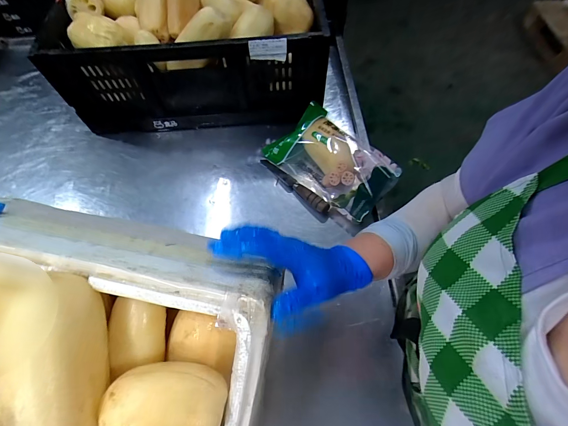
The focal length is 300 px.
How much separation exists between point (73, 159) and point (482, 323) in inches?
35.30

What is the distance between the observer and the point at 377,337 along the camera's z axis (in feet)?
1.79

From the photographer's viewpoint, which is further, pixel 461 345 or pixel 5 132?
pixel 5 132

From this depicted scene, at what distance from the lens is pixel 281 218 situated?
0.66 meters

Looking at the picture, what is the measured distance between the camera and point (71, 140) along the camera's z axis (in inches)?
31.12

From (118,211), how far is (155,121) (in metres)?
0.25

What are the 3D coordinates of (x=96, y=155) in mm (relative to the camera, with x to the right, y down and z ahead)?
(-481, -147, 760)

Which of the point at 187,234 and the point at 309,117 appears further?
the point at 309,117

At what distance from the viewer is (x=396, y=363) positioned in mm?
528

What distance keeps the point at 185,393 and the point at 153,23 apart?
28.58 inches

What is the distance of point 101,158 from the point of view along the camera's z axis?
753 millimetres

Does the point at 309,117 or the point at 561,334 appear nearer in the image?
the point at 561,334

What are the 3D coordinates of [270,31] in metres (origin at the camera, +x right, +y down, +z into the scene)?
(-0.031, -0.427, 0.697)

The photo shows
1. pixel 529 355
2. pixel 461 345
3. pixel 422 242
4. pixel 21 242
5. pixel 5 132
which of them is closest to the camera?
pixel 529 355

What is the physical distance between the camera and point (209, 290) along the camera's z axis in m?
0.27

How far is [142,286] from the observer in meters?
0.27

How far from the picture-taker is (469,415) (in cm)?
20.8

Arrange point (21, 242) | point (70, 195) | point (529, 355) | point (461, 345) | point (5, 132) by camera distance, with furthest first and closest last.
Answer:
point (5, 132)
point (70, 195)
point (21, 242)
point (461, 345)
point (529, 355)

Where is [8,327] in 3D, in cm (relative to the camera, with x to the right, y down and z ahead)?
(-21.4, 8.9, 23.1)

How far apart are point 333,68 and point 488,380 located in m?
0.90

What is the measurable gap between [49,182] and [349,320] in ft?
2.52

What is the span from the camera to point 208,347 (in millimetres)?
304

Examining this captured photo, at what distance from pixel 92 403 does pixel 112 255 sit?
13.0cm
